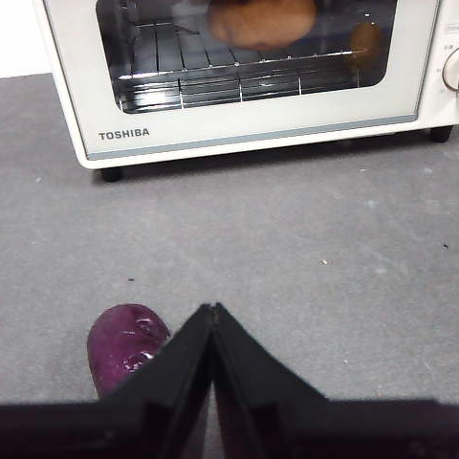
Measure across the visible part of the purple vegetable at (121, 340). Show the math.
True size ≈ 4.0 cm
Edges: (89, 365), (155, 314)
Apparent size = sqrt((155 - 89)^2 + (365 - 314)^2) = 83 px
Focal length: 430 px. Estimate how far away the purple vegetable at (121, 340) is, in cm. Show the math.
Distance from the camera = focal length * true size / apparent size = 430 * 4.0 / 83 = 20.7 cm
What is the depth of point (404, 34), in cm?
33.6
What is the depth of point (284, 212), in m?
0.349
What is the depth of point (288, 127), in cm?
37.8
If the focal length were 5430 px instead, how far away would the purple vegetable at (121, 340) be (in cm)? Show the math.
Distance from the camera = focal length * true size / apparent size = 5430 * 4.0 / 83 = 261.7 cm
